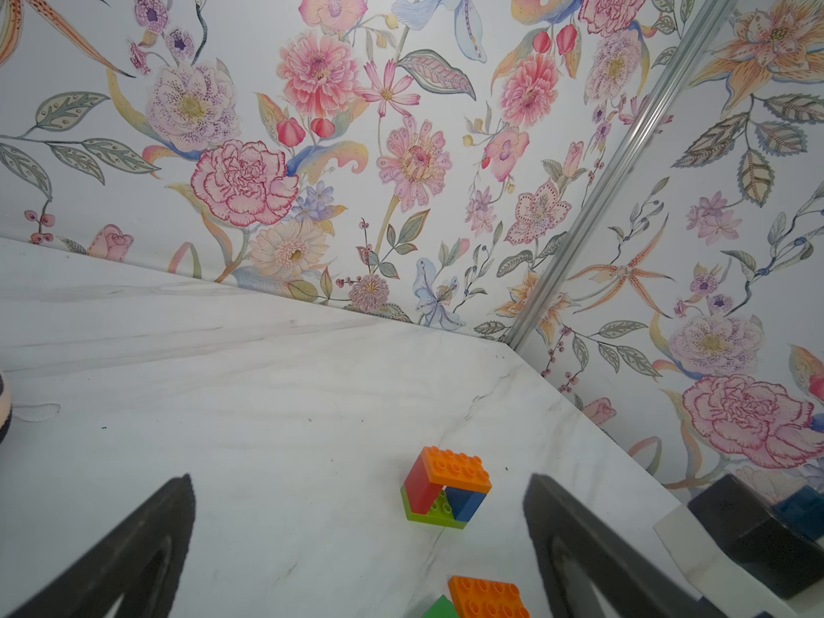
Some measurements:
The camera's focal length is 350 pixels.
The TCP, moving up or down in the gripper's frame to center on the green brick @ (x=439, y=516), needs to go 0.234 m down.
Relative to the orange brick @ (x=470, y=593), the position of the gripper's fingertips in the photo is higher.
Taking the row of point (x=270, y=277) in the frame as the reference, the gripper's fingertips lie below it.
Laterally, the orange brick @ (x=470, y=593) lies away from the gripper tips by 0.088 m right.
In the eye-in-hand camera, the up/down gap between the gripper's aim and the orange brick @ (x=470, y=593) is 0.235 m down.
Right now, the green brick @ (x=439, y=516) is 0.286 m from the gripper tips.
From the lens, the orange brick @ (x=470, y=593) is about 0.279 m away.
